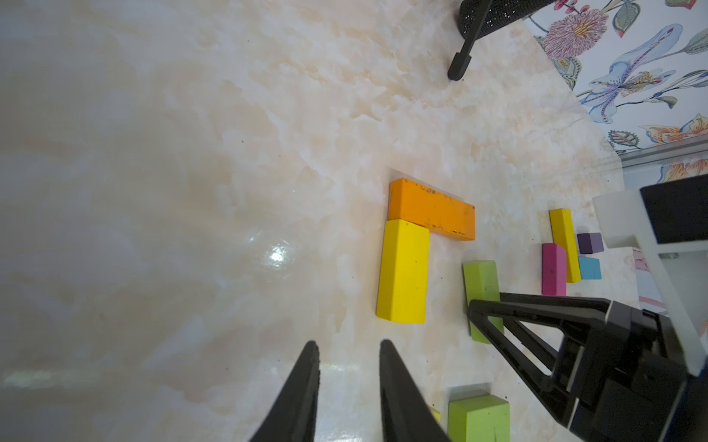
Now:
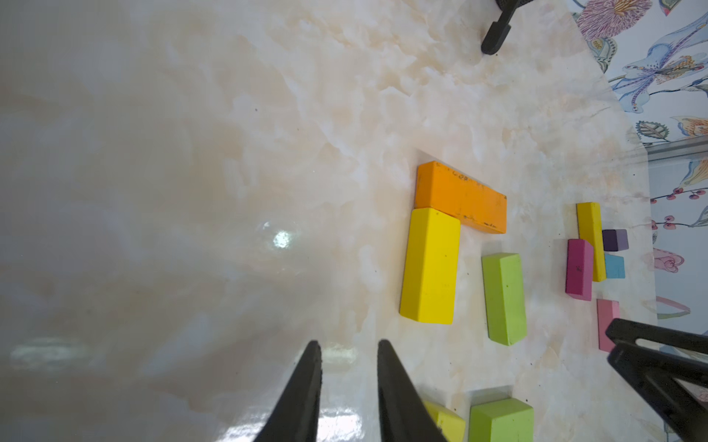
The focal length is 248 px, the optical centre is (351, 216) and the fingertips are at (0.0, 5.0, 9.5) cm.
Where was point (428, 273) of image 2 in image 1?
[399, 277]
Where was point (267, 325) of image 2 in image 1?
[252, 325]
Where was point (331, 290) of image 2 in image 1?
[311, 295]
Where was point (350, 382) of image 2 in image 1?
[330, 377]
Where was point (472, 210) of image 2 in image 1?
[440, 220]
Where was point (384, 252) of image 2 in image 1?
[360, 260]
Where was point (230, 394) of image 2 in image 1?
[221, 386]
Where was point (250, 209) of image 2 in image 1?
[238, 225]
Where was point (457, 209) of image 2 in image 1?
[426, 219]
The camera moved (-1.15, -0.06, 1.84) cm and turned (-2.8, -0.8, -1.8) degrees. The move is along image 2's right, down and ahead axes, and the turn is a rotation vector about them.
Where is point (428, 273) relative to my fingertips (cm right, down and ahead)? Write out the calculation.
In image 1: (399, 277)
Lens distortion: small
Corrected for the turn = (399, 277) rotated by (2.8, 0.8, 1.8) degrees = (400, 266)
Parallax in x = 400 − 428 = -28 px
Pixels from centre = 400 − 351 = 49 px
Depth = (focal length × move right − pixels from centre × move ahead) / parallax = (248 × (-1.15) − 49 × 1.84) / (-28) = (-285.2 − 90.16) / (-28) = -375.36 / (-28) = 13.4 cm
Right of the camera ≈ 4.2 cm
Down from the camera ≈ 2.9 cm
From the fingertips = (right, down, depth) − fingertips = (4.2, 2.9, 13.4) − (0.0, 5.0, 9.5) = (4.2, -2.1, 3.9) cm
Between the fingers? no
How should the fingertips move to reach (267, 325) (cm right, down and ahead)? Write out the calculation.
In image 1: (252, 325)
Lens distortion: small
Corrected for the turn = (252, 325) rotated by (2.8, 0.8, 1.8) degrees = (255, 307)
Parallax in y = 307 − 325 = -18 px
Pixels from centre = 307 − 216 = 91 px
Depth = (focal length × move down − pixels from centre × move ahead) / parallax = (248 × (-0.06) − 91 × 1.84) / (-18) = (-14.88 − 167.44) / (-18) = -182.32 / (-18) = 10.1 cm
Right of the camera ≈ -3.4 cm
Down from the camera ≈ 4.2 cm
From the fingertips = (right, down, depth) − fingertips = (-3.4, 4.2, 10.1) − (0.0, 5.0, 9.5) = (-3.4, -0.8, 0.6) cm
Between the fingers? maybe
